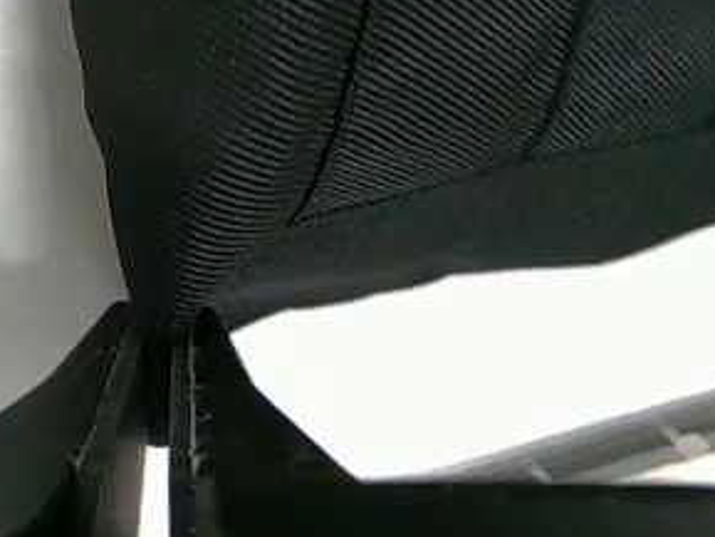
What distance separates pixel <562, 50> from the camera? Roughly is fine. 15 centimetres
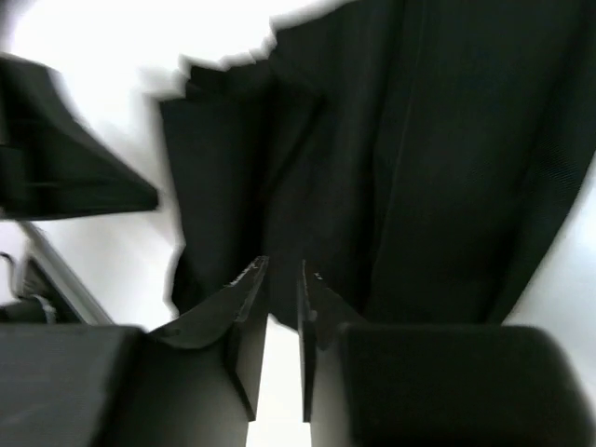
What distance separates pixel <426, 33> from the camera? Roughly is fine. 21 centimetres
